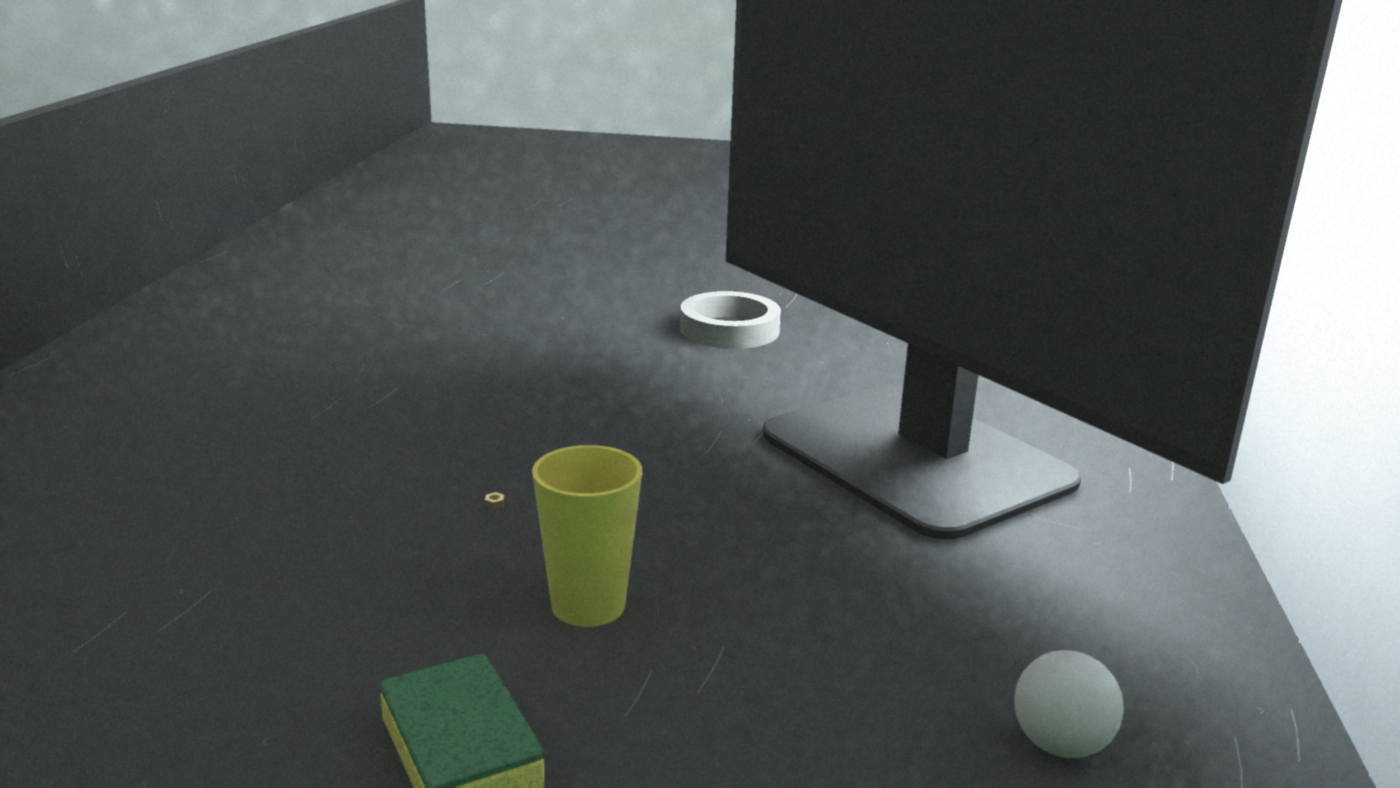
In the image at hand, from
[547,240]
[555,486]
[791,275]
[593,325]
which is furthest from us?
[547,240]

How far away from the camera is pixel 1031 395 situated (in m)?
0.874

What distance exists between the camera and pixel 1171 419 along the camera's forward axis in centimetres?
78.3

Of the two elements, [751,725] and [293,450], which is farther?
[293,450]

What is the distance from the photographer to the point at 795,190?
1.038 meters

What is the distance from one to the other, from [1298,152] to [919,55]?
296 mm

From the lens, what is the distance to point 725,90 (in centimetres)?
391.6

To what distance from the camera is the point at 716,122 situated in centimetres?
395.3

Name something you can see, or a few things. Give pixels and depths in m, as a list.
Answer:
- ball (1069, 704): 0.640 m

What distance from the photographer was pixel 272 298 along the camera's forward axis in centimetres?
129.1

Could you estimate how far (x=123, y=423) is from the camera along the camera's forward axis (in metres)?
1.009

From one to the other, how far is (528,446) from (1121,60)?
527 mm

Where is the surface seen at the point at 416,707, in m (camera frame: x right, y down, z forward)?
(-0.150, 0.166, 0.650)

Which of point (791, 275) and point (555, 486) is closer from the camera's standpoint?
point (555, 486)

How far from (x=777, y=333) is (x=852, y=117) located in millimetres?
314

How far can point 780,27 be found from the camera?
1.009 meters

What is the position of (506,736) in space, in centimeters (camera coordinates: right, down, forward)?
(-10.0, 17.7, 63.1)

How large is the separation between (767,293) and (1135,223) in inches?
24.21
